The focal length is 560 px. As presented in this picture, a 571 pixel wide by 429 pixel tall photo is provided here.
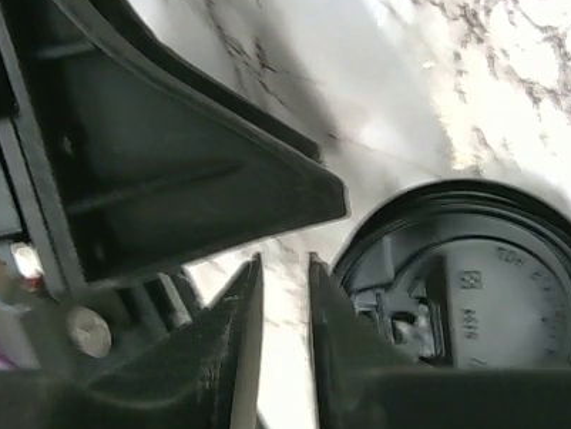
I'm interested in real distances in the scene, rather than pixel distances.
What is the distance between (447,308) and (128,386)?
12.9 cm

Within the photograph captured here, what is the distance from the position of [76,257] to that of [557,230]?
14.3 cm

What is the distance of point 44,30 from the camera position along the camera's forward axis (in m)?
0.140

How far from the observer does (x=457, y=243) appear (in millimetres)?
176

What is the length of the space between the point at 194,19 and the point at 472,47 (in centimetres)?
13.2

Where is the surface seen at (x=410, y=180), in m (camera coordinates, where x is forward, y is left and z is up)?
(0.217, -0.049, 0.013)

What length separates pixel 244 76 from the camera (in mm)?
252

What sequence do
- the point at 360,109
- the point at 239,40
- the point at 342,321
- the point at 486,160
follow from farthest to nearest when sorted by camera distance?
the point at 239,40, the point at 360,109, the point at 486,160, the point at 342,321

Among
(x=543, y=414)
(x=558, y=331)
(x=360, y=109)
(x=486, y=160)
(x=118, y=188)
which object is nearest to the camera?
(x=543, y=414)

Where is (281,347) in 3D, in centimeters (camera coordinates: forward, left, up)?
(27.0, 0.2, -6.3)

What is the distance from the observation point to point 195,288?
0.295m

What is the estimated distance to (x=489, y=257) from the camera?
6.83 inches

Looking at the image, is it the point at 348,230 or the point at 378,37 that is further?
the point at 348,230

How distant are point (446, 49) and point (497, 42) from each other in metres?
0.018

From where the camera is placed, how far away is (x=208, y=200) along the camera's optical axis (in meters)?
0.162

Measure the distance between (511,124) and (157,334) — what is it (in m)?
0.221

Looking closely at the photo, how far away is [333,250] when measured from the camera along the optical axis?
243 millimetres

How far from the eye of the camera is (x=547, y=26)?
7.10 inches

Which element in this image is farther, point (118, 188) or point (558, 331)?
point (558, 331)

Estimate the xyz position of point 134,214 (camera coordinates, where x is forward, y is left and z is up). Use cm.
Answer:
(16.0, 4.2, 0.0)

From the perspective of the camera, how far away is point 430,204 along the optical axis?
0.178 meters

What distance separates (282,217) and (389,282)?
0.044 metres

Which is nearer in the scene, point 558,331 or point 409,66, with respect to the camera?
point 558,331
